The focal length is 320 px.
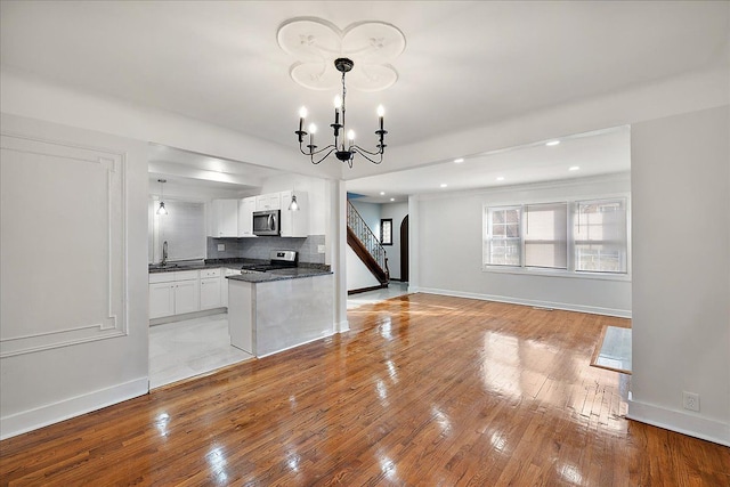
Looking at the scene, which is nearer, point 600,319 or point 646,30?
point 646,30

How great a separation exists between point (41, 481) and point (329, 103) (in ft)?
10.9

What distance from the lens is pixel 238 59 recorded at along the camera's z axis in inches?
85.6

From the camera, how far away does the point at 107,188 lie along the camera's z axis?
9.23 feet

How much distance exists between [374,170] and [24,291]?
3.76 meters

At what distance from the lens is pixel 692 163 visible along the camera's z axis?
239cm

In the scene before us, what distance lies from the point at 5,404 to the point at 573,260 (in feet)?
26.1

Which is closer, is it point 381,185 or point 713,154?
point 713,154

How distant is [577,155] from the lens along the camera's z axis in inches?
177

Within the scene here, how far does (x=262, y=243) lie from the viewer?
21.3ft

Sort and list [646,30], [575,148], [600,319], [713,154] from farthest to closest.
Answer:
[600,319]
[575,148]
[713,154]
[646,30]

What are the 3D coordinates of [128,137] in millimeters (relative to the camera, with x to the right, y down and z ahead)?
(-2164, -970, 2906)

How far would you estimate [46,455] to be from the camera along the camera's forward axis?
2148 millimetres

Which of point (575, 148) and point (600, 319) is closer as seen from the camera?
point (575, 148)

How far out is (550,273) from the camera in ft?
21.7

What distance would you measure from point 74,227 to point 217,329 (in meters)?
2.86

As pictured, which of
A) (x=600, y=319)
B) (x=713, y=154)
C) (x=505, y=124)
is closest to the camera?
(x=713, y=154)

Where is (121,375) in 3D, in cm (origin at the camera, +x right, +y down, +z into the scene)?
(-221, 120, 288)

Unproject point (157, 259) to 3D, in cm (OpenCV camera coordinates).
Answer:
(-383, 30, 589)

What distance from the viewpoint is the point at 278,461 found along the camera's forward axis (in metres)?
2.10

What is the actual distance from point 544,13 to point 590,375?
11.5 ft

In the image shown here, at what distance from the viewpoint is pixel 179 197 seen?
20.0ft

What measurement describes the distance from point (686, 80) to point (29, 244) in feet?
16.9
